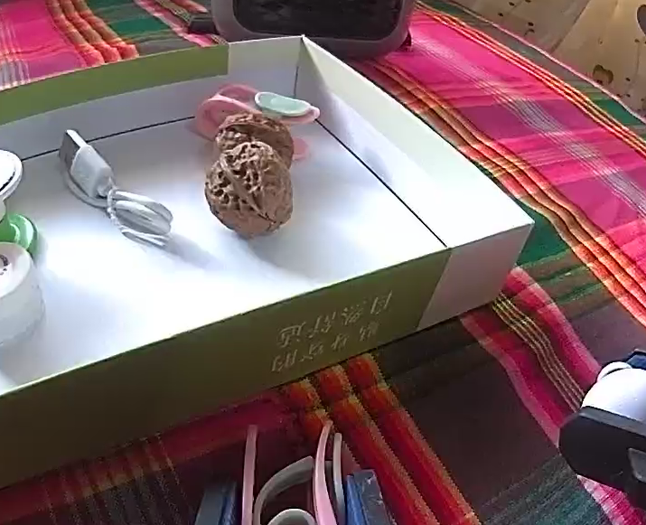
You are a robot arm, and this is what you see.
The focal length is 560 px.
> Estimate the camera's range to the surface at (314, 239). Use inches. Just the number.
7.6
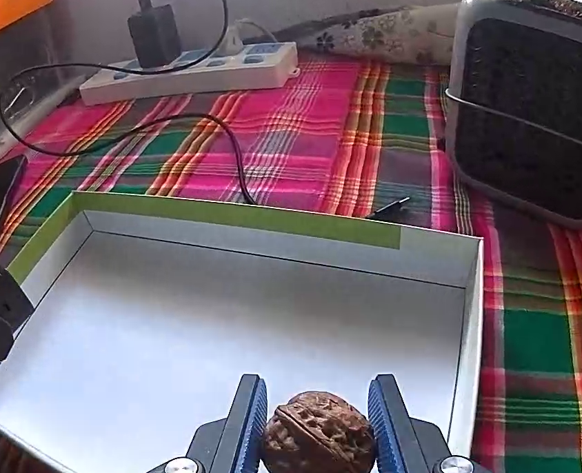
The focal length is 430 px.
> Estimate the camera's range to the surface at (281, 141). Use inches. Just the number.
12.6
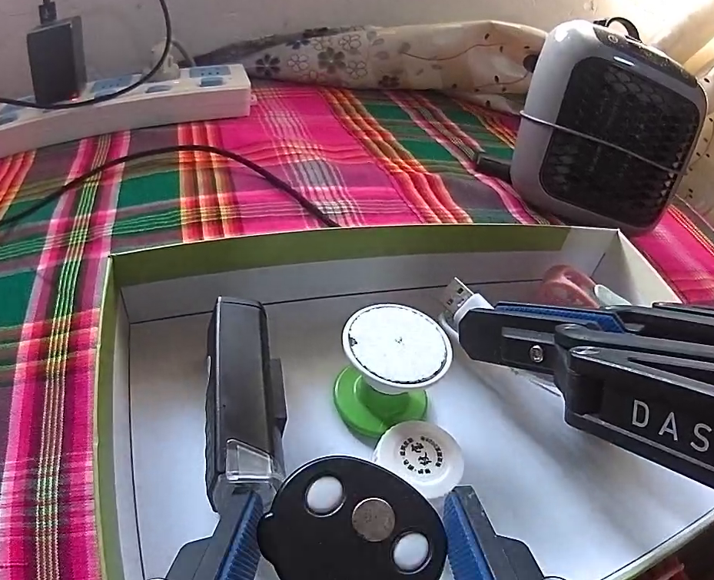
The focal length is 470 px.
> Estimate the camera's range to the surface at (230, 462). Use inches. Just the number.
4.3
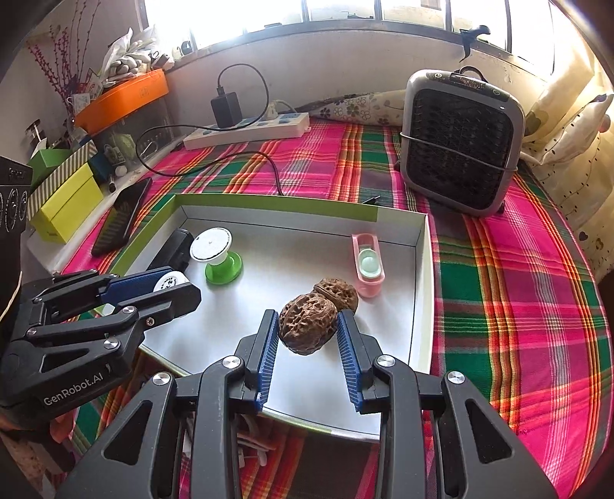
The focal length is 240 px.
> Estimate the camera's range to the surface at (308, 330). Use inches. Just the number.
4.0
